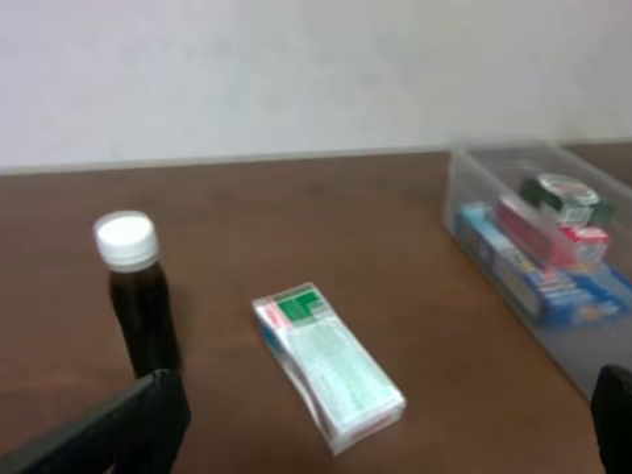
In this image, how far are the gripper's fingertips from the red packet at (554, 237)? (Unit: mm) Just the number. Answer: 256
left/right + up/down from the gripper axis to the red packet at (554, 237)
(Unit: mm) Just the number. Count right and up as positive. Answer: 129, -66
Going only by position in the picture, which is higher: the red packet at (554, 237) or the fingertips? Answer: the red packet at (554, 237)
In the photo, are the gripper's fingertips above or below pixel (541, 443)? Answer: above
